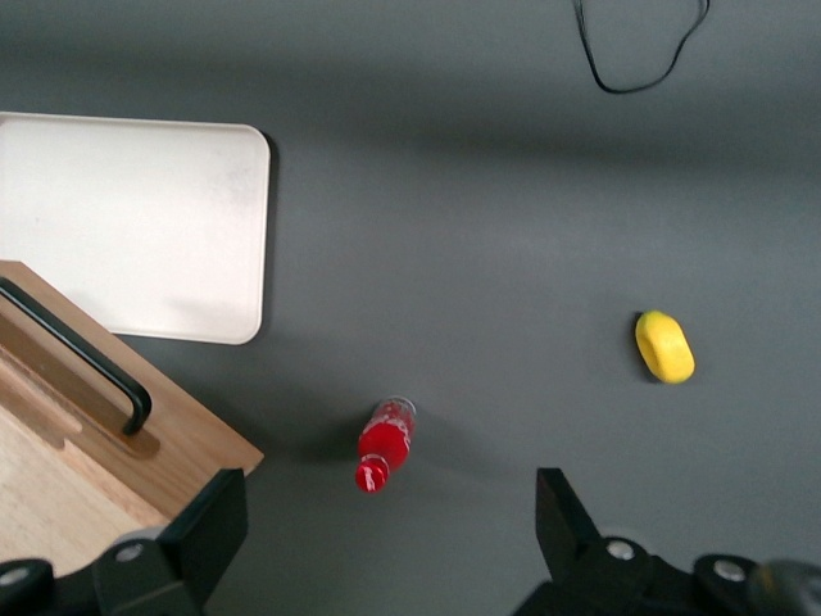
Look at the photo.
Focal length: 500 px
required end effector move to reach the handle located at 32,308: 26.2 cm left, then 2.8 cm up, then 19.4 cm forward
